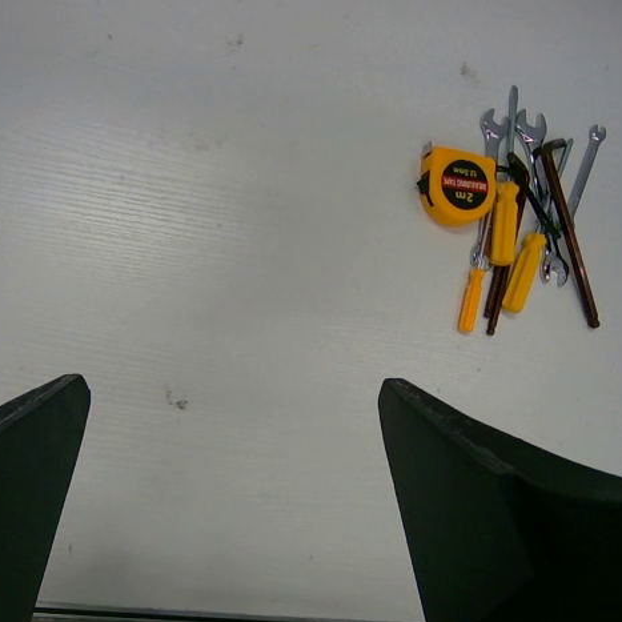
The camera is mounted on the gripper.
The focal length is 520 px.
If the gripper moves 0.1 m in the direction it points, is it still short of the tape measure, or not? Yes or no?
Answer:
Yes
How should I move, left or right, to get my gripper in line with the tape measure?
Answer:
Right
